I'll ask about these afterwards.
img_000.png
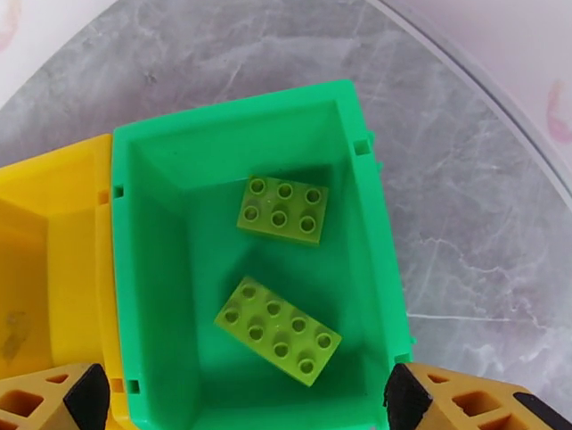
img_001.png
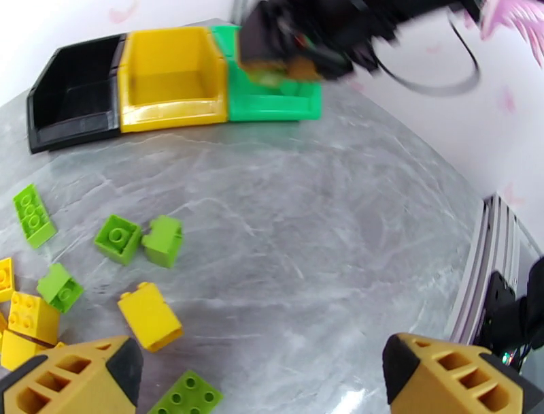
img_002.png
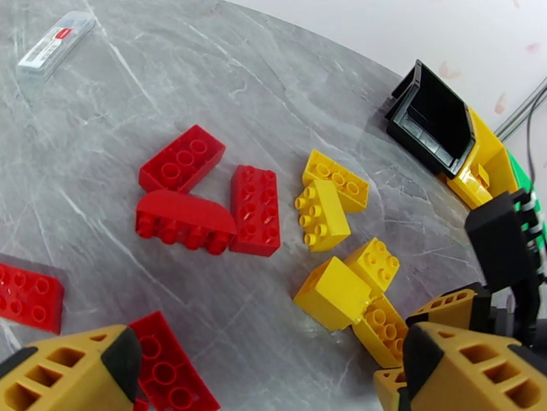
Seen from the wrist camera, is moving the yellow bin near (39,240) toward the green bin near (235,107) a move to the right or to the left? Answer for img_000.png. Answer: Right
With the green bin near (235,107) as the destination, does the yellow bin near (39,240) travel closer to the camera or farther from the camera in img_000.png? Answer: Closer
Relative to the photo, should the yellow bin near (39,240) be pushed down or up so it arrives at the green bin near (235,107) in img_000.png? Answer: Up
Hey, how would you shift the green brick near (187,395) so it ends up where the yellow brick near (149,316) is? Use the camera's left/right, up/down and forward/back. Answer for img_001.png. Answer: Left by 1.0 inches, up by 2.1 inches, forward by 0.6 inches
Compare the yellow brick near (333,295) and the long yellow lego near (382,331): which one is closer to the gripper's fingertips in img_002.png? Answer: The yellow brick
